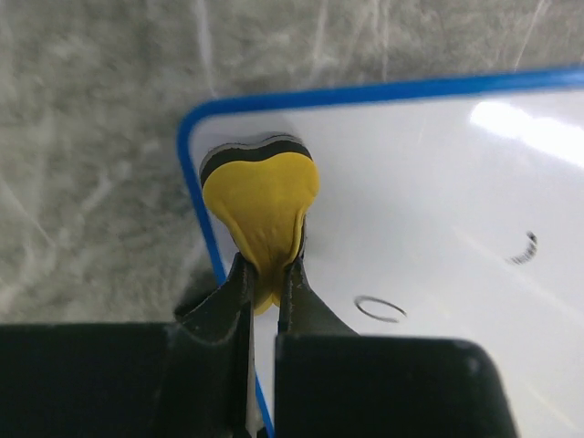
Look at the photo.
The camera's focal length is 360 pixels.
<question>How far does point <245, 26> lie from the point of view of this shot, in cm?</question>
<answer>15.7</answer>
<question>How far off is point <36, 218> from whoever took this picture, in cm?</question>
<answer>14.0</answer>
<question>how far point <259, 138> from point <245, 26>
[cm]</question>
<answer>6.7</answer>
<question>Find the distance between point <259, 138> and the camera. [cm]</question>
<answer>12.3</answer>
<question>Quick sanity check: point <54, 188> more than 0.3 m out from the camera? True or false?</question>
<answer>false</answer>
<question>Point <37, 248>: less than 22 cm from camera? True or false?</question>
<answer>true</answer>
